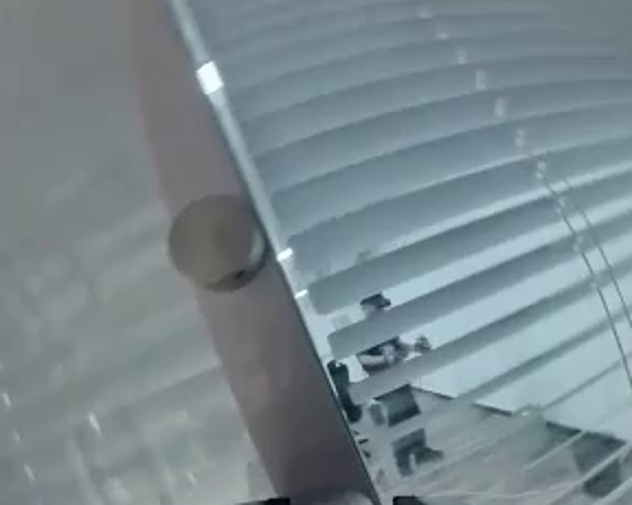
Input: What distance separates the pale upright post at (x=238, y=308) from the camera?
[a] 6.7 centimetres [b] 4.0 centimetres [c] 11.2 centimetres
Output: c
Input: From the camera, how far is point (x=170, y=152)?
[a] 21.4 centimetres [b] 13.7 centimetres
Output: b
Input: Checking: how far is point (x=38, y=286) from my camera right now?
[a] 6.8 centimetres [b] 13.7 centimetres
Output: b
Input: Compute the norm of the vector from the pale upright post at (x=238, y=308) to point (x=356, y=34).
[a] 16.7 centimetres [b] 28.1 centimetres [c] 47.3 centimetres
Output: a
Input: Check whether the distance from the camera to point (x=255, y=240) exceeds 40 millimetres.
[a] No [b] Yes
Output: b
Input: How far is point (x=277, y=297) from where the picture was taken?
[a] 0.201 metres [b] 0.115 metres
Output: b
